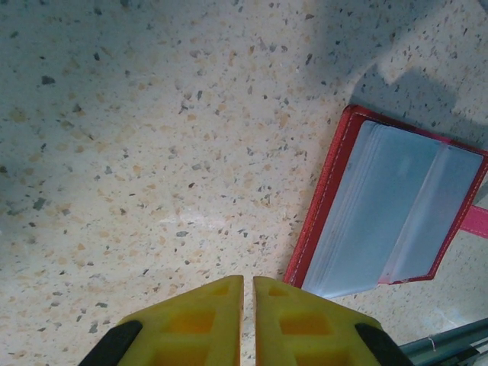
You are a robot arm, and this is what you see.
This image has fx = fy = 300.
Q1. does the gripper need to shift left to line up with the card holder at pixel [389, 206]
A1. no

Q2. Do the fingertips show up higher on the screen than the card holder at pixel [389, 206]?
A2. no

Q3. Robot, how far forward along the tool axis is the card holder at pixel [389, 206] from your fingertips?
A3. 6.8 centimetres

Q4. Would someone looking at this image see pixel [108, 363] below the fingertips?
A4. yes

